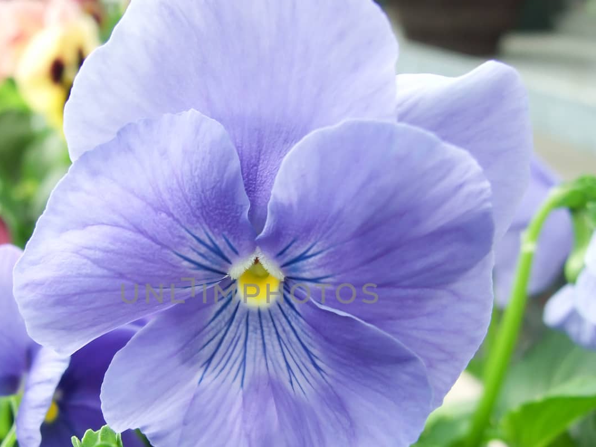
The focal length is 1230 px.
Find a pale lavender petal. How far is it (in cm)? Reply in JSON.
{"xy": [268, 396], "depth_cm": 14.9}
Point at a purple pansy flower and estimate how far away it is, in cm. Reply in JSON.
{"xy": [76, 411], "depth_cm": 17.1}
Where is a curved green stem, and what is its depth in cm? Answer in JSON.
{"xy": [510, 326], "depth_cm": 20.1}
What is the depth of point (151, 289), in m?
0.147
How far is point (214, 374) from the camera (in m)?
0.150
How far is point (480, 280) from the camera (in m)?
0.145
